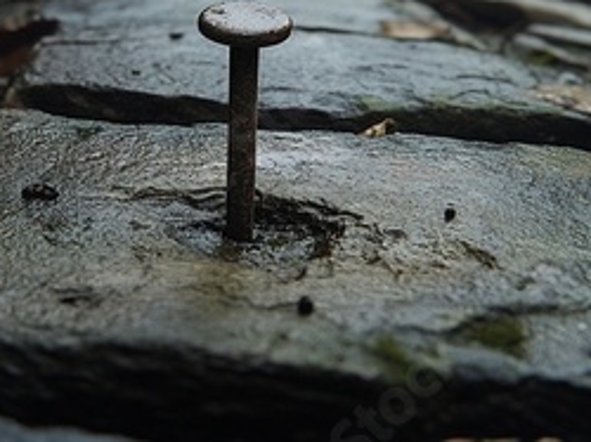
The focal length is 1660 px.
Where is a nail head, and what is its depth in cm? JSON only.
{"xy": [244, 24], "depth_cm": 70.9}
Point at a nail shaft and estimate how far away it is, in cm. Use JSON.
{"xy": [244, 98], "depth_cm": 72.9}
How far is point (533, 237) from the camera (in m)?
0.76
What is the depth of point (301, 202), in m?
0.78
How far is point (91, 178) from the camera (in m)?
0.79
